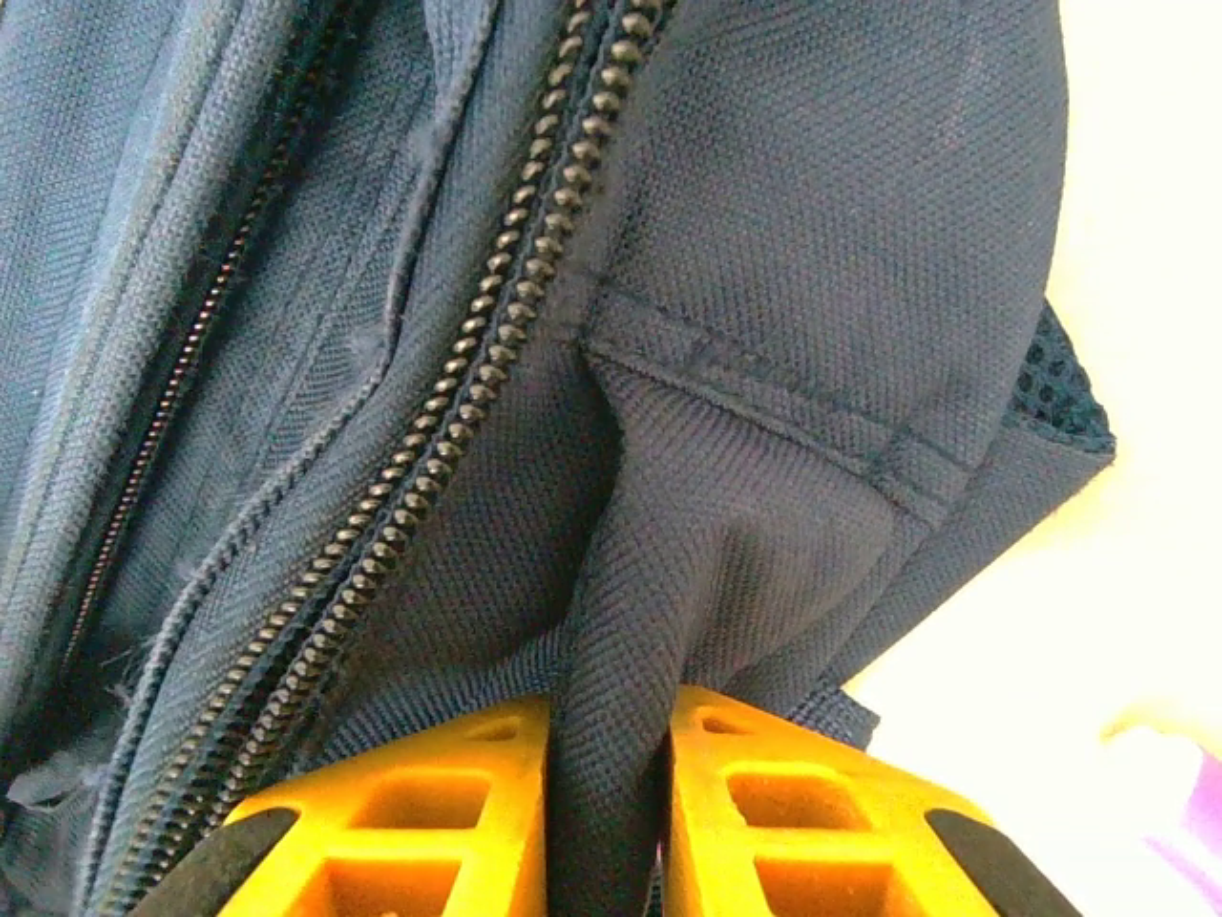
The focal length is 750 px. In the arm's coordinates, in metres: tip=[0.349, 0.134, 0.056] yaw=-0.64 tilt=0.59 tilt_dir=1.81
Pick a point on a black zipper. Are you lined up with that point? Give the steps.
Black zipper: at (478, 384)
Where the gripper would land: (612, 725)
Gap right in the picture ≈ -0.010 m
Gap up in the picture ≈ 0.042 m
Picture right, in the arm's axes = (cos(yaw), sin(yaw)) = (cos(-0.64), sin(-0.64)) = (0.802, -0.597)
Picture up, in the arm's axes = (-sin(yaw), cos(yaw)) = (0.597, 0.802)
Move = gap right × picture right + gap up × picture up = -0.010 × (0.802, -0.597) + 0.042 × (0.597, 0.802) = (0.017, 0.040) m
Goal = tip + move = (0.349, 0.134) + (0.017, 0.040) = (0.366, 0.174) m
Distance to move = √(0.017² + 0.040²) = 0.043 m
Lined up (within 0.02 m)? 0.043 ≥ 0.02, so no
